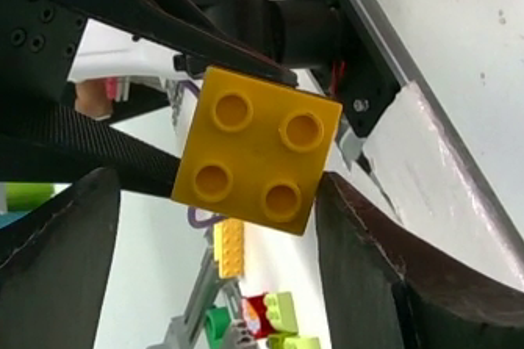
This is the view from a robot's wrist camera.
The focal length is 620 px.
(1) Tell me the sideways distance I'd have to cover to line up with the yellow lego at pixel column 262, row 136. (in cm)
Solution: 1.1 centimeters to the right
